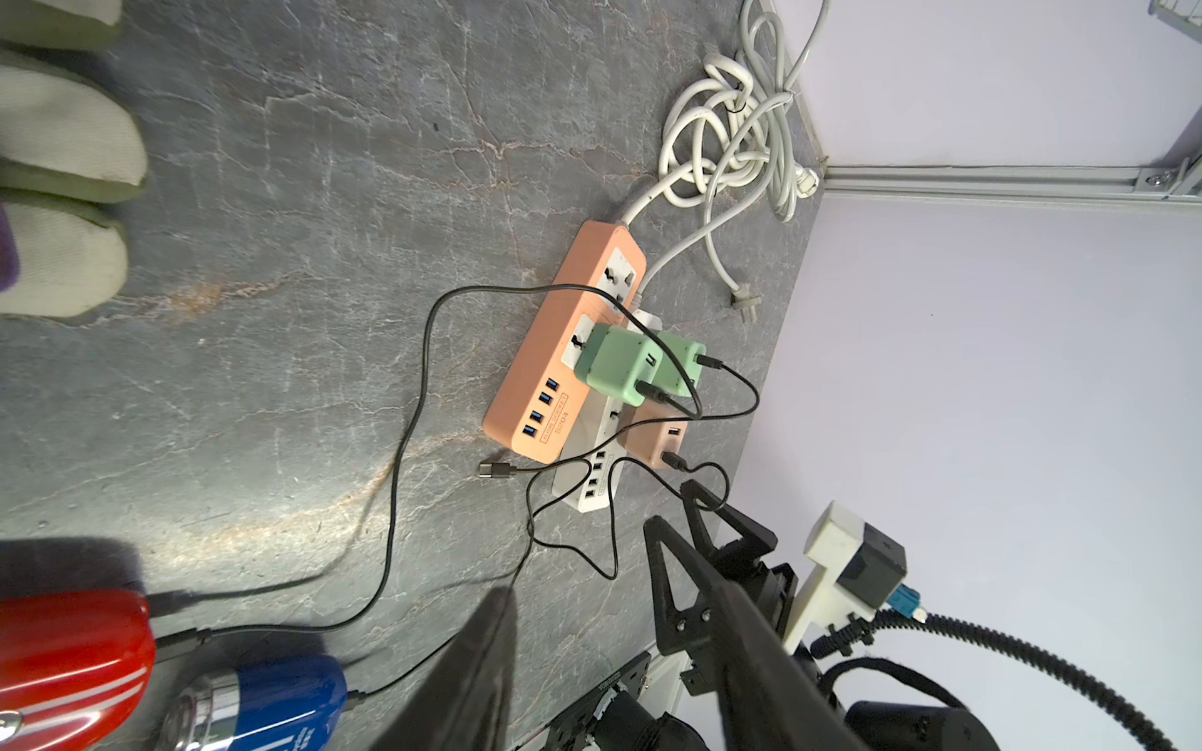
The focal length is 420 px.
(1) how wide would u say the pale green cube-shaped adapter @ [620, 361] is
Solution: Just about 2.0 in.
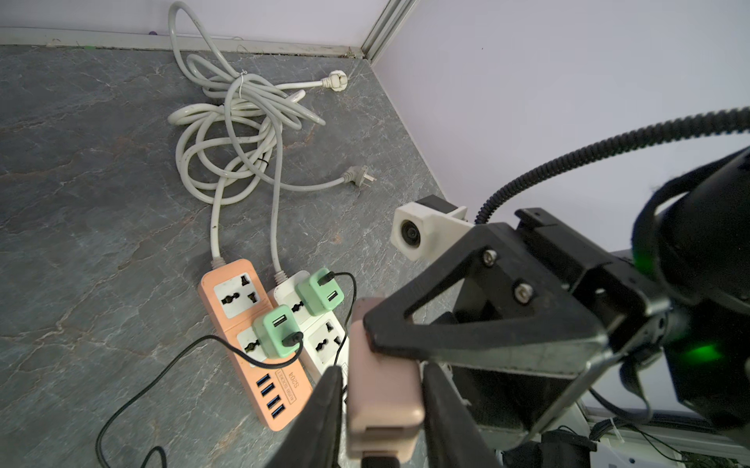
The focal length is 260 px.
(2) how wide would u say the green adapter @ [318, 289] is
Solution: Just about 1.7 in.
